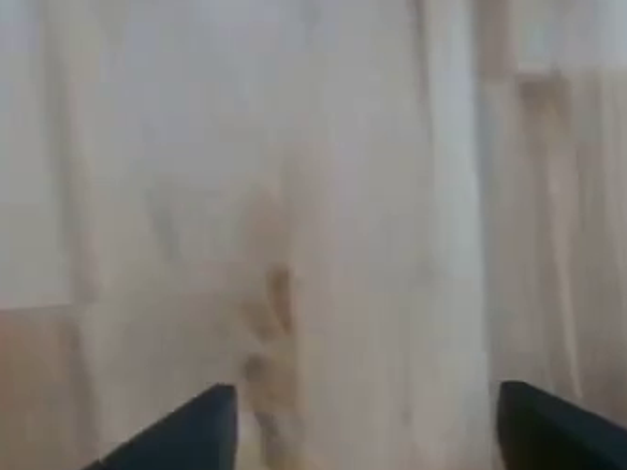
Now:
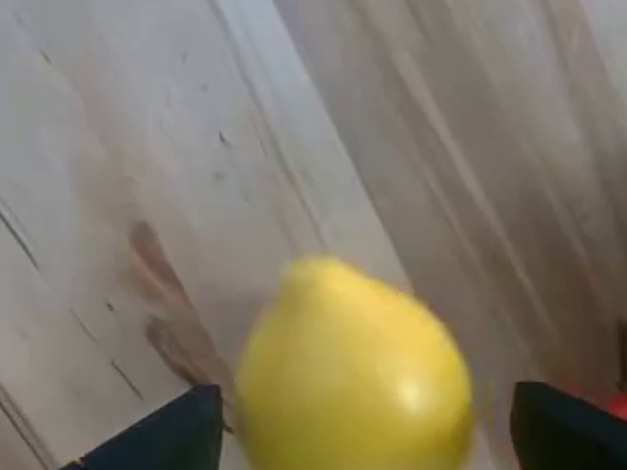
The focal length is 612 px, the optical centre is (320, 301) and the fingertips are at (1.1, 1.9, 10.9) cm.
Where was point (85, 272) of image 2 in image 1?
[212, 291]
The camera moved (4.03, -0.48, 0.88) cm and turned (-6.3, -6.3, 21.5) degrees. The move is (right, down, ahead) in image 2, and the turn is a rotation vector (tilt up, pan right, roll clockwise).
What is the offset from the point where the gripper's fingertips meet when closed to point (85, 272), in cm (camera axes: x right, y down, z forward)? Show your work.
Same point in image 1: (212, 291)
Lens distortion: small
Without the rotation = (212, 291) rotated by (6.3, 6.3, -21.5) degrees = (270, 253)
Parallax in x = 270 − 85 = 185 px
Pixels from centre = 270 − 320 = -50 px
Depth = (focal length × move right − pixels from centre × move ahead) / parallax = (612 × 4.03 − (-50) × 0.88) / 185 = (2466.36 − (-44)) / 185 = 2510.36 / 185 = 13.6 cm
Right of the camera = (x − centre x) × depth / focal length = (85 − 320) × 13.6 / 612 = -5.2 cm
Down from the camera = (y − centre y) × depth / focal length = (272 − 301) × 13.6 / 612 = -0.6 cm
From the fingertips = (right, down, depth) − fingertips = (-5.2, -0.6, 13.6) − (1.1, 1.9, 10.9) = (-6.3, -2.5, 2.7) cm
Between the fingers? no
